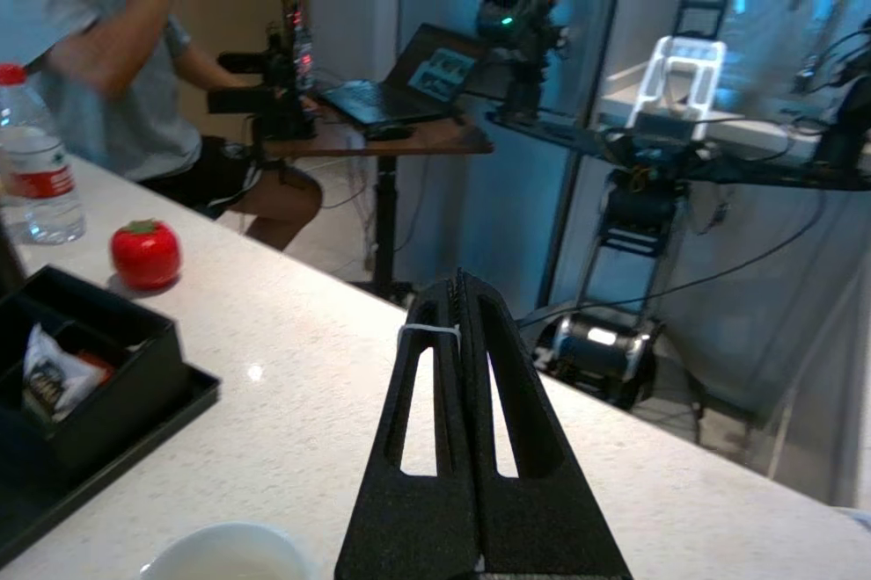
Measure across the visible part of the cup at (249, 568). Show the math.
Physical span ~ 8.2 cm
Edge pixels: (146, 565), (310, 570)
Span in the image = sqrt((310 - 146)**2 + (570 - 565)**2) = 164 px
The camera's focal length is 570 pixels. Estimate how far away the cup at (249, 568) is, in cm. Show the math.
Depth = focal length * physical span / span in the image = 570 * 8.2 / 164 = 28.5 cm
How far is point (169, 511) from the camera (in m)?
0.42
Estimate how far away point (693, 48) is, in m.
1.20
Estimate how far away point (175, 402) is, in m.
0.48
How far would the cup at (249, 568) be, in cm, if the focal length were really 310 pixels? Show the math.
Depth = focal length * physical span / span in the image = 310 * 8.2 / 164 = 15.5 cm
